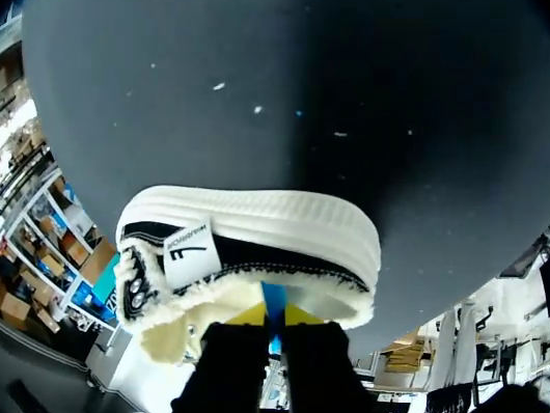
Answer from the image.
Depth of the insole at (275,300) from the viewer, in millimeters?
92 millimeters

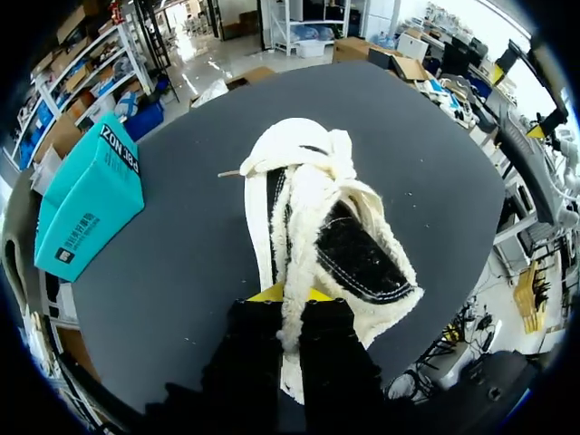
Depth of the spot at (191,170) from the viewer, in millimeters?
311 millimeters

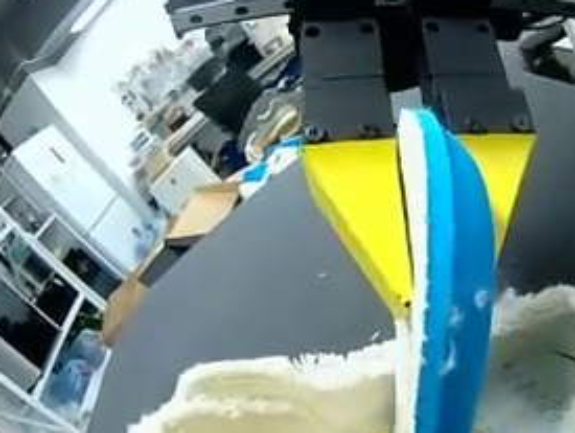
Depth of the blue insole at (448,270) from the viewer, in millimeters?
66 millimeters

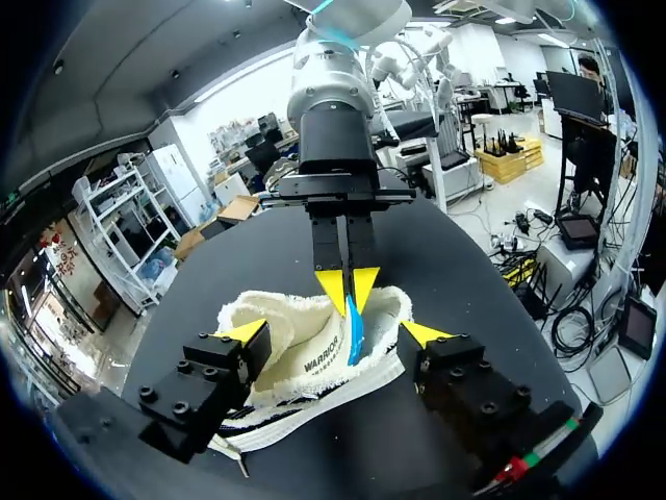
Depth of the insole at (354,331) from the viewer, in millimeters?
147 millimeters

